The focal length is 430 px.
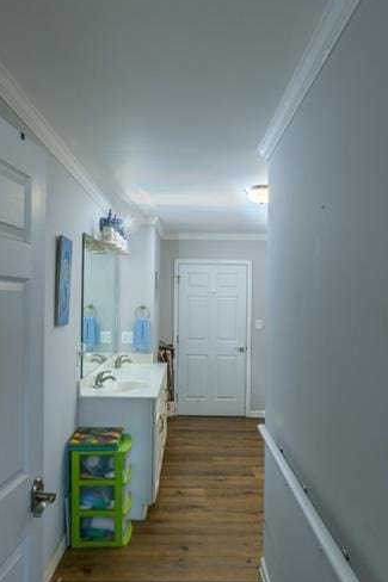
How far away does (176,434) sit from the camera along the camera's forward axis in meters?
4.69

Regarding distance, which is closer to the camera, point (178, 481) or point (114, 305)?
point (178, 481)

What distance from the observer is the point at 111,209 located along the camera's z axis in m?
3.84

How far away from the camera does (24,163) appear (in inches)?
49.9

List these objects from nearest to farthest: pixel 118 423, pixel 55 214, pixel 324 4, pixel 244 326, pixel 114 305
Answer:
1. pixel 324 4
2. pixel 55 214
3. pixel 118 423
4. pixel 114 305
5. pixel 244 326

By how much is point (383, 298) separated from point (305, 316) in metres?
0.64

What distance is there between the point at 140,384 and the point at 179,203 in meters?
1.57

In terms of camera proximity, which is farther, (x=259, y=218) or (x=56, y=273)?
(x=259, y=218)

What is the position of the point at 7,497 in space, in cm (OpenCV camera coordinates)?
(-51, 57, 115)

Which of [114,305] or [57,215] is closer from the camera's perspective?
[57,215]

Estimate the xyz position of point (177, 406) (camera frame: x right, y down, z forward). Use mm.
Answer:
(-215, 1463, 5371)

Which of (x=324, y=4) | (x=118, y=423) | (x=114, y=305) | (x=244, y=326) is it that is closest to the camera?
(x=324, y=4)

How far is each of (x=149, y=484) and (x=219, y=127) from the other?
7.65 ft

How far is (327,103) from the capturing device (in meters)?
1.34

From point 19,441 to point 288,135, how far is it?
157 cm

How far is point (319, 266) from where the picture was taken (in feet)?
4.56

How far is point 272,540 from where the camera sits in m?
2.09

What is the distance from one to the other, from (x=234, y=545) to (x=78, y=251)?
2.12m

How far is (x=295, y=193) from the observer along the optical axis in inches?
68.1

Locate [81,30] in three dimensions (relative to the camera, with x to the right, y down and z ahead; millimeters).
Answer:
(-348, -807, 1328)

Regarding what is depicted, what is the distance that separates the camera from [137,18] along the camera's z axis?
4.15ft

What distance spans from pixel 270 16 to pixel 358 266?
78cm

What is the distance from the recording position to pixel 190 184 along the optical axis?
10.1 feet
